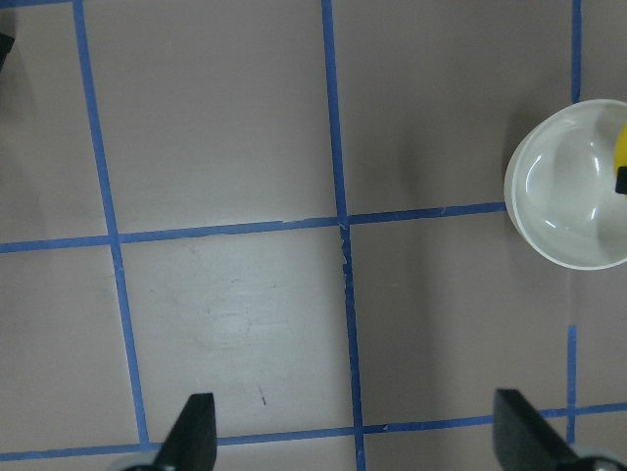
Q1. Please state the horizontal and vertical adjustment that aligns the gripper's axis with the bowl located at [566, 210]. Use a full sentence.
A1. Move 0.245 metres to the right and 0.050 metres up to align with the bowl.

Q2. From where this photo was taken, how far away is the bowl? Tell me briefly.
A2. About 0.471 metres from the camera.

